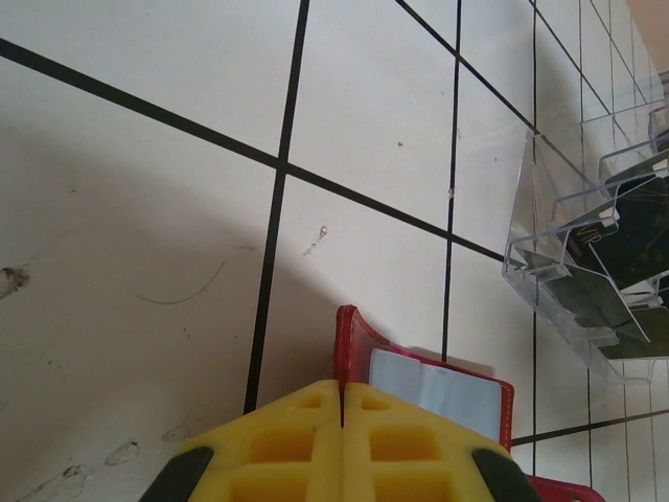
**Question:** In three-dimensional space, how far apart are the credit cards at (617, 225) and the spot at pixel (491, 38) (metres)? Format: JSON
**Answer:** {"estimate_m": 0.132}

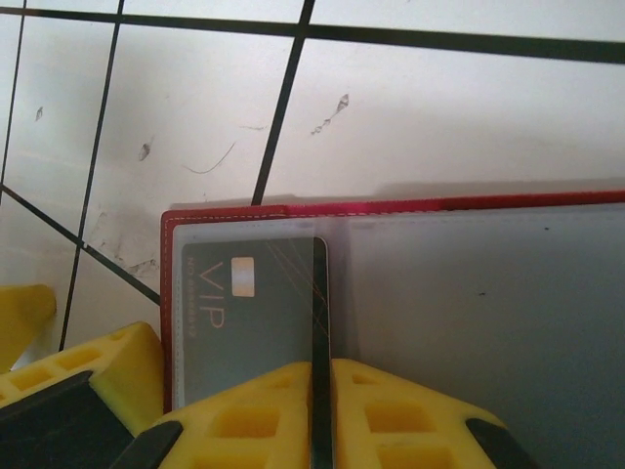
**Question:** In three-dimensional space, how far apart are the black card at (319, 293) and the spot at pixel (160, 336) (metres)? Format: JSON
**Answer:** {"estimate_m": 0.070}

